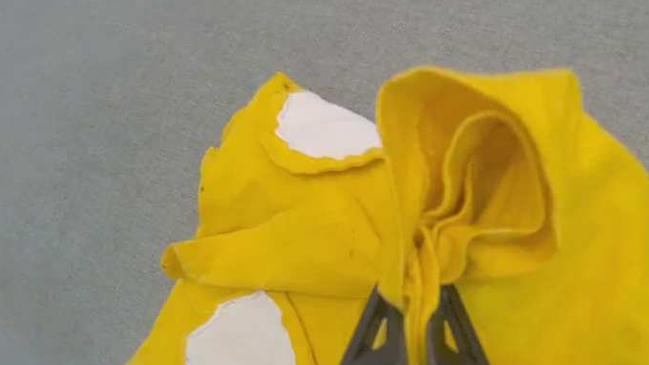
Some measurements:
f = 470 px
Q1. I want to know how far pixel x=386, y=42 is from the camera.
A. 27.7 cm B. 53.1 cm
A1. A

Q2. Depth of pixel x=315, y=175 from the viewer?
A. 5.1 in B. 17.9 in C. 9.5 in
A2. C

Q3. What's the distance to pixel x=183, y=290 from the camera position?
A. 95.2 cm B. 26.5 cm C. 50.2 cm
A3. B

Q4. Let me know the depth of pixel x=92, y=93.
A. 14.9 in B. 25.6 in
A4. A

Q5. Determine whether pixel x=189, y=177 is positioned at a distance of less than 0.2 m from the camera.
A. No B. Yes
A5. A

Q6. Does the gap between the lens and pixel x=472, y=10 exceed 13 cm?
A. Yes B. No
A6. A

